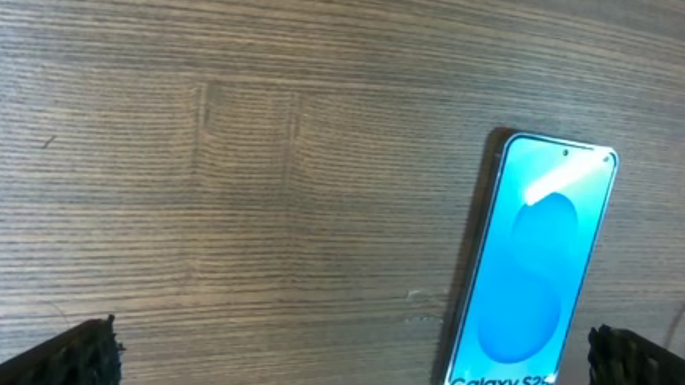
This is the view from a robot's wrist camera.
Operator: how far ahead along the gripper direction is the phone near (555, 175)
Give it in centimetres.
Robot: Close to 15.4 centimeters.
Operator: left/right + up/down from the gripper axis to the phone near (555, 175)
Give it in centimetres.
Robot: It's 9.4 centimeters right and 4.0 centimeters down.
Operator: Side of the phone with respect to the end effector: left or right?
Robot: From what I can see, right.
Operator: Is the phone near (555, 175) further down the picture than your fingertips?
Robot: No.
